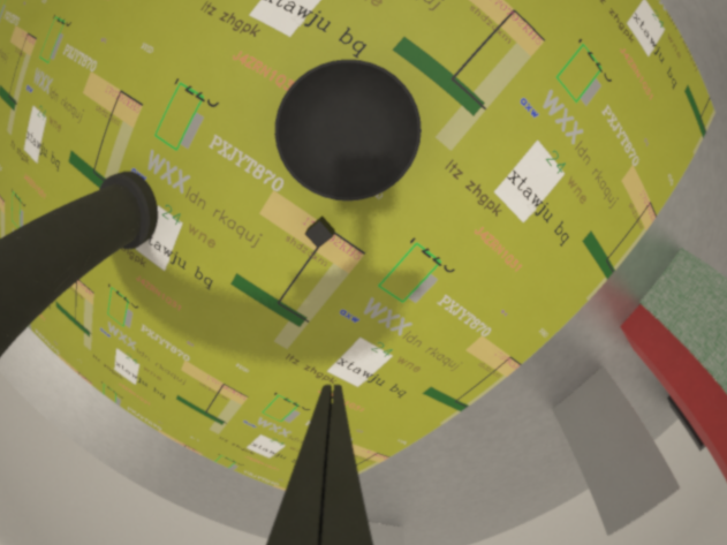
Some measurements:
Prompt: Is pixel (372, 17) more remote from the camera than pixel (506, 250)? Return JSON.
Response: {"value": false}

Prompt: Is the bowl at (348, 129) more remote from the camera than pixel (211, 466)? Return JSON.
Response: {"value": false}

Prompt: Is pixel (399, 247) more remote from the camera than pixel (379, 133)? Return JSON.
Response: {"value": true}

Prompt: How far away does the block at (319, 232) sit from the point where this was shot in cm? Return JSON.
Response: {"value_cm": 27.3}

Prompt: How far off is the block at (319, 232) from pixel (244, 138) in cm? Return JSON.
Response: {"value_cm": 11.5}

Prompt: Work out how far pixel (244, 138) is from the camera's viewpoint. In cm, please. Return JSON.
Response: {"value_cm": 25.0}

